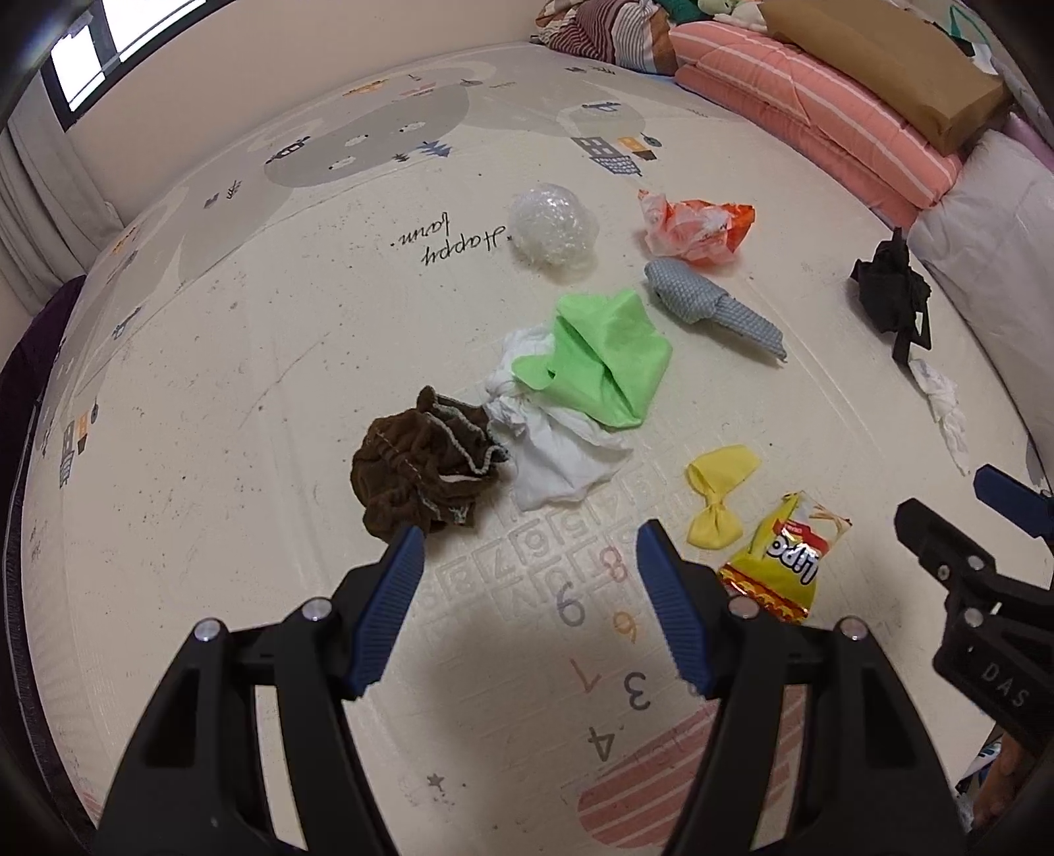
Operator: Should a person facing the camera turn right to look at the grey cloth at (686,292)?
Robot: No.
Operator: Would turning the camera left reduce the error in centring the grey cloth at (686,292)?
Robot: No.
